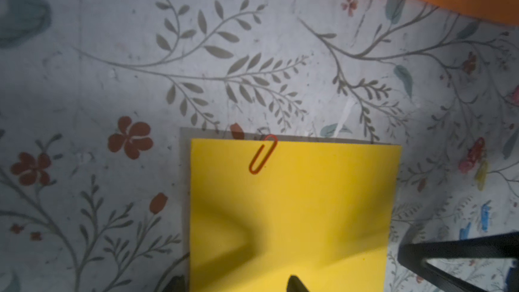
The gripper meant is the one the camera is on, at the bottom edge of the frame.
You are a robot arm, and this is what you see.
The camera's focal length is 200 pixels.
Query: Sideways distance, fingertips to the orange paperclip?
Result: 0.4 in right
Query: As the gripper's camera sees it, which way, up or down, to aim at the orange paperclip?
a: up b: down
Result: a
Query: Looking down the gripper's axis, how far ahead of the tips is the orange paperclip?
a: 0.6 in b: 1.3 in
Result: b
